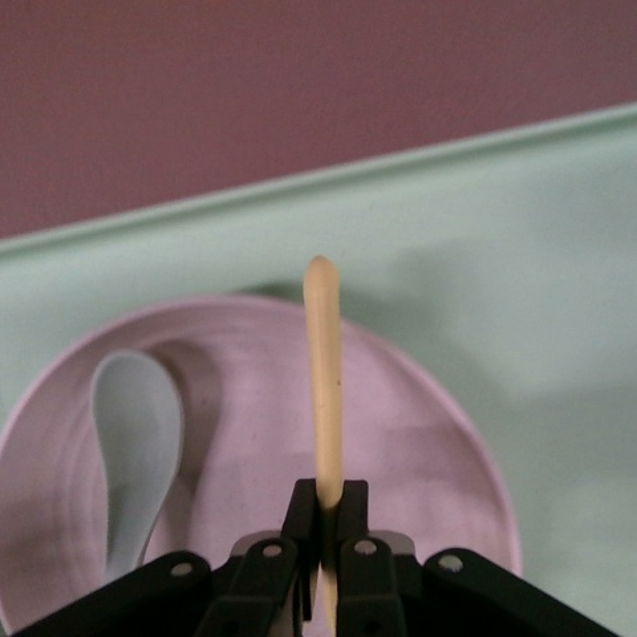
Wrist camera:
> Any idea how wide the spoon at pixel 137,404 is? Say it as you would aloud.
Three centimetres
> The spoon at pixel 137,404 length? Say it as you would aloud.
Seven centimetres
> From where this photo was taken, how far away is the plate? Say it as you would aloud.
Twenty centimetres
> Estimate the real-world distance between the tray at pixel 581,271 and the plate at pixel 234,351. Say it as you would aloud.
Thirteen centimetres
